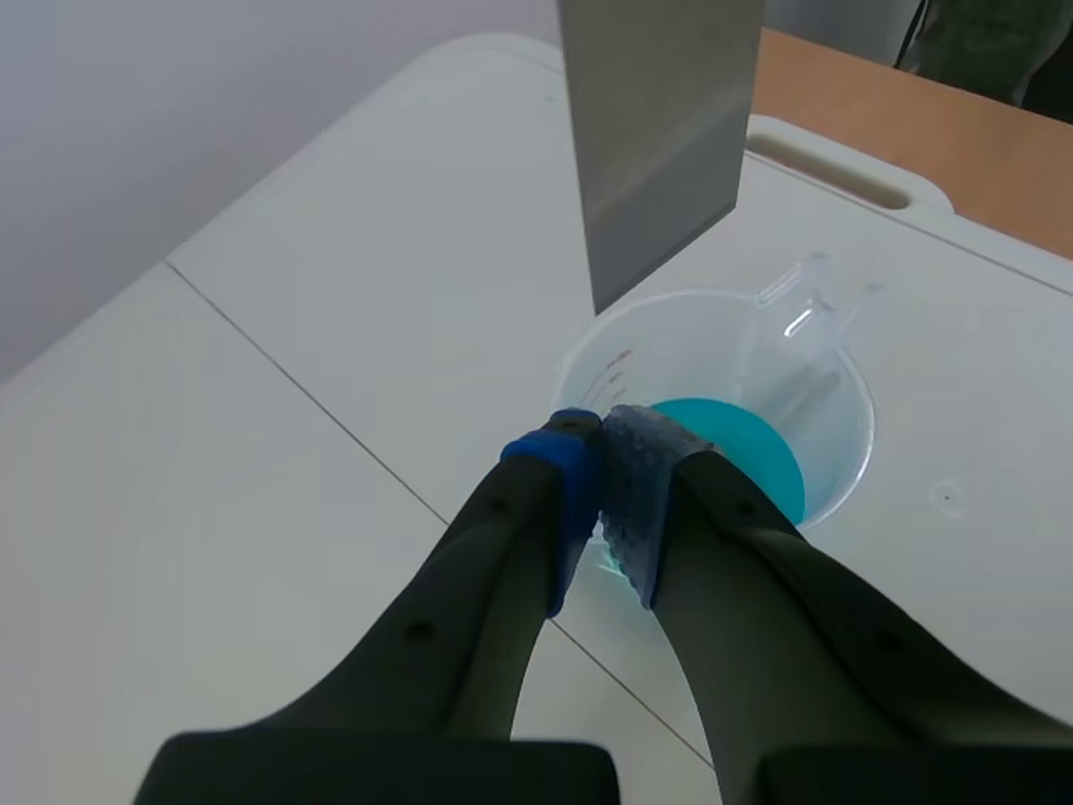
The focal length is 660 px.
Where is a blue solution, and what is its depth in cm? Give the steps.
Pixel: (743, 436)
Edge pixels: (688, 397), (803, 492)
Size in pixels = sqrt((803 - 688)^2 + (492 - 397)^2) = 149 px
True size: about 5.8 cm
Distance from the camera = focal length * true size / size in pixels = 660 * 5.8 / 149 = 25.7 cm
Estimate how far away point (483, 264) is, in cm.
36.0
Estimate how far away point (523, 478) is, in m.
0.103
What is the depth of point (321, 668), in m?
0.269
